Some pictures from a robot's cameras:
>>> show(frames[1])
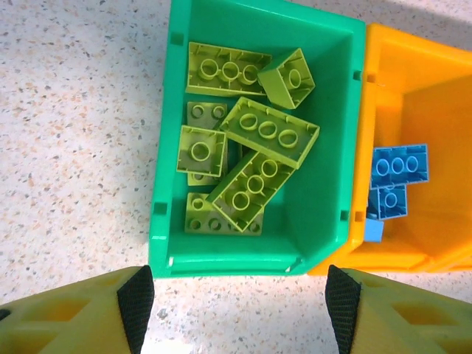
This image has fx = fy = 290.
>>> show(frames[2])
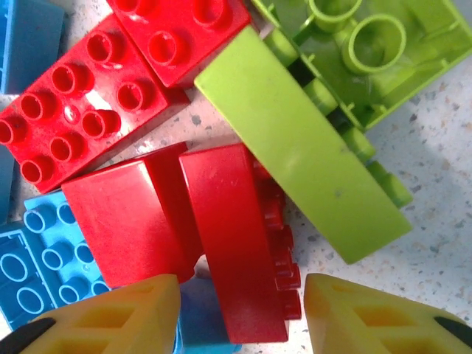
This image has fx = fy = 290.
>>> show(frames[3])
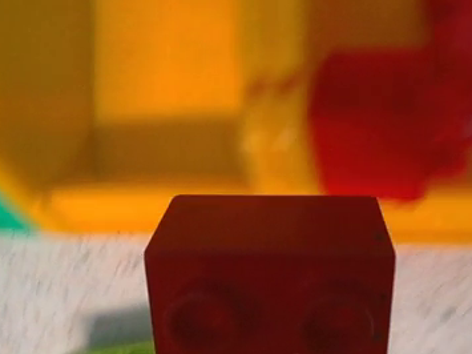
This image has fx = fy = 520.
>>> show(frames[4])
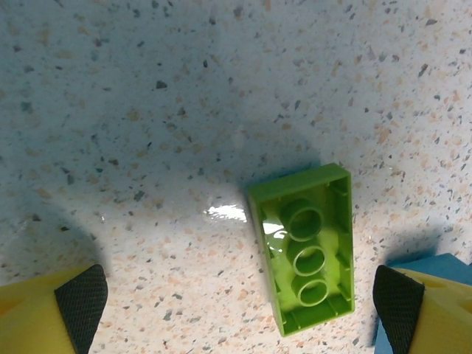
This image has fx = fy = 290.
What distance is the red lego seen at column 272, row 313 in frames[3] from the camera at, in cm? 6.4 cm
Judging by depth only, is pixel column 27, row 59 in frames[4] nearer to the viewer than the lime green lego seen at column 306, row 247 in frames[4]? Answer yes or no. yes
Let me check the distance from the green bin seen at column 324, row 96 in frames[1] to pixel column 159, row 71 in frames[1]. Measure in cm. 12.7 cm
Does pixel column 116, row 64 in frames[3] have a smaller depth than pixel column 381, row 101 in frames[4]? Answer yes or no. no
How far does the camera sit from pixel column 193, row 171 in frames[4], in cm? 9.2 cm
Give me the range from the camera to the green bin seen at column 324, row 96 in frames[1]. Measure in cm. 20.0 cm
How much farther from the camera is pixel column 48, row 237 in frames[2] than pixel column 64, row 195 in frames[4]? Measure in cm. 2.8 cm
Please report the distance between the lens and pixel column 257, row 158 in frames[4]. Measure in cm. 9.5 cm
